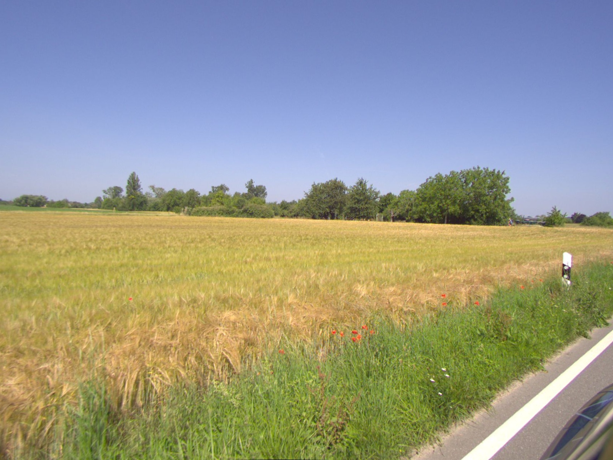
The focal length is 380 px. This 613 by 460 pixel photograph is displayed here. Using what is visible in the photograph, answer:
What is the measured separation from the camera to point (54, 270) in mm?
8465

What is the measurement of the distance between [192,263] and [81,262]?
3.08m

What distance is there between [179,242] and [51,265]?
7980 mm

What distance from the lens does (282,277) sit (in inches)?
365

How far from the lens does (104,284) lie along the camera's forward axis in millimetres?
8254

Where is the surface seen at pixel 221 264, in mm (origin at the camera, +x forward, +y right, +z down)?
(11247, -2547, 1003)

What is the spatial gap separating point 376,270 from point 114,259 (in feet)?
25.4

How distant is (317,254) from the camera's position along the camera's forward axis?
1466 cm

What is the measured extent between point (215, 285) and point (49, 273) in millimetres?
3985

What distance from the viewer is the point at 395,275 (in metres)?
9.24

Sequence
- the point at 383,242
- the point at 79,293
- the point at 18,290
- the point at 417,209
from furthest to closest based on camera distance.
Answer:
the point at 417,209 > the point at 383,242 > the point at 18,290 > the point at 79,293

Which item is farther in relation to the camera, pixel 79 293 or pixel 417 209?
pixel 417 209

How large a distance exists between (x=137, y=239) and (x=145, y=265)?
802cm

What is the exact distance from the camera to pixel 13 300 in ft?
18.9

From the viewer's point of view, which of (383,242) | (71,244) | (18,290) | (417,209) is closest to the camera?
(18,290)

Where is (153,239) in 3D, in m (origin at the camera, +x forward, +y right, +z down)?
(18.11, -7.47, 0.44)

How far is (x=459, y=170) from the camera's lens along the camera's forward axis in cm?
7194

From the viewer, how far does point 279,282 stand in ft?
27.2

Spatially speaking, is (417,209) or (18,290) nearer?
(18,290)

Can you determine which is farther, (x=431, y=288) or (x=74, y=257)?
(x=74, y=257)

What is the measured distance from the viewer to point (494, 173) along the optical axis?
6781 cm

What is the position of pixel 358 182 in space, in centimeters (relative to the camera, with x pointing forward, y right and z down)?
(7612, 1023, -906)

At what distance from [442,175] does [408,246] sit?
53.6m
